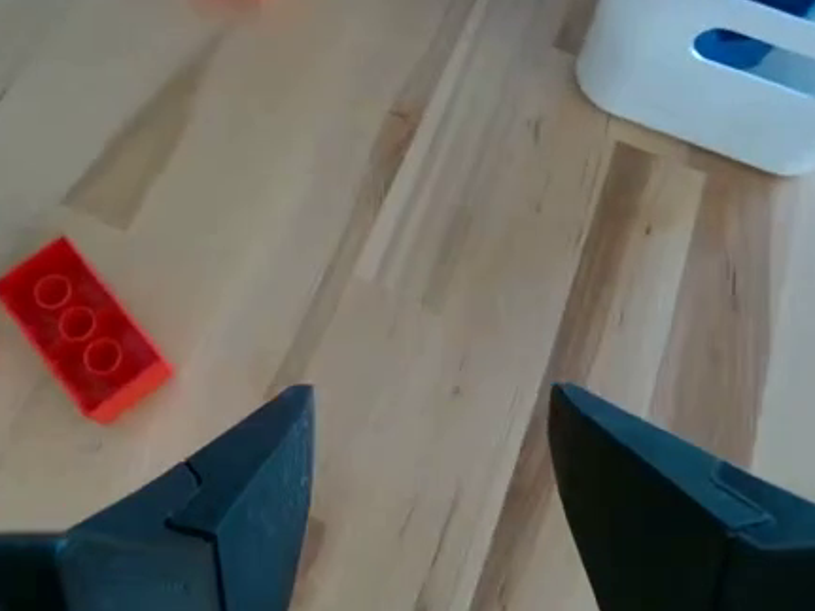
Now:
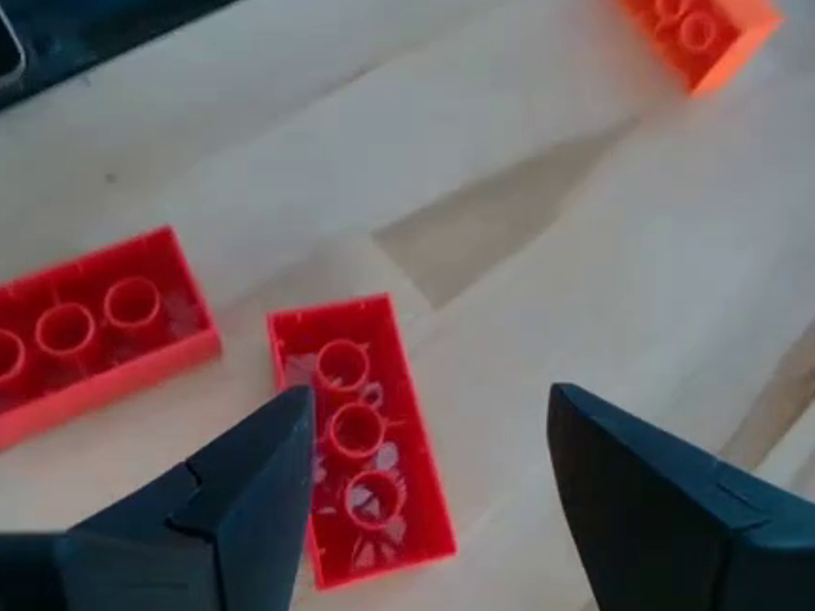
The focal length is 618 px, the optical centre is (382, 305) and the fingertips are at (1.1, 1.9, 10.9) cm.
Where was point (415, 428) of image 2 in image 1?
[115, 308]
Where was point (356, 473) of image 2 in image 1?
[85, 347]
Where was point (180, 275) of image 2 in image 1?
out of view
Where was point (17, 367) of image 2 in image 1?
out of view
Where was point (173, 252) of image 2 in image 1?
out of view
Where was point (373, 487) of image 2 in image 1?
[100, 351]
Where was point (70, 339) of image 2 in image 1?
out of view
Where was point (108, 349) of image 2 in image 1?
out of view
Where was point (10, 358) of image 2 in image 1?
out of view
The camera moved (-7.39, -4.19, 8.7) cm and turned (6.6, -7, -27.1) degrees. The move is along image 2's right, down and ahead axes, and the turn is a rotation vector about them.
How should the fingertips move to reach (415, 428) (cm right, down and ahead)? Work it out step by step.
In image 1: (115, 308)
Lens distortion: small
Corrected for the turn = (115, 308) rotated by (-6.6, 7, 27.1) degrees = (209, 276)
Parallax in x = 209 - 415 = -206 px
Pixels from centre = 209 - 382 = -173 px
Depth = (focal length · move right - pixels from centre · move ahead) / parallax = (618 · (-7.39) - (-173) · 8.7) / (-206) = (-4567.02 - (-1505.1)) / (-206) = -3061.92 / (-206) = 14.9 cm
Right of the camera = (x - centre x) · depth / focal length = (415 - 382) · 14.9 / 618 = 0.8 cm
Down from the camera = (y - centre y) · depth / focal length = (428 - 305) · 14.9 / 618 = 3.0 cm
From the fingertips = (right, down, depth) - fingertips = (0.8, 3.0, 14.9) - (1.1, 1.9, 10.9) = (-0.3, 1.1, 4.0) cm
Between the fingers? no
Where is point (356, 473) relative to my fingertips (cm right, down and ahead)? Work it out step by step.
In image 1: (85, 347)
Lens distortion: small
Corrected for the turn = (85, 347) rotated by (-6.6, 7, 27.1) degrees = (167, 296)
Parallax in x = 167 - 356 = -189 px
Pixels from centre = 167 - 382 = -215 px
Depth = (focal length · move right - pixels from centre · move ahead) / parallax = (618 · (-7.39) - (-215) · 8.7) / (-189) = (-4567.02 - (-1870.5)) / (-189) = -2696.52 / (-189) = 14.3 cm
Right of the camera = (x - centre x) · depth / focal length = (356 - 382) · 14.3 / 618 = -0.6 cm
Down from the camera = (y - centre y) · depth / focal length = (473 - 305) · 14.3 / 618 = 3.9 cm
From the fingertips = (right, down, depth) - fingertips = (-0.6, 3.9, 14.3) - (1.1, 1.9, 10.9) = (-1.7, 2.0, 3.4) cm
Between the fingers? no
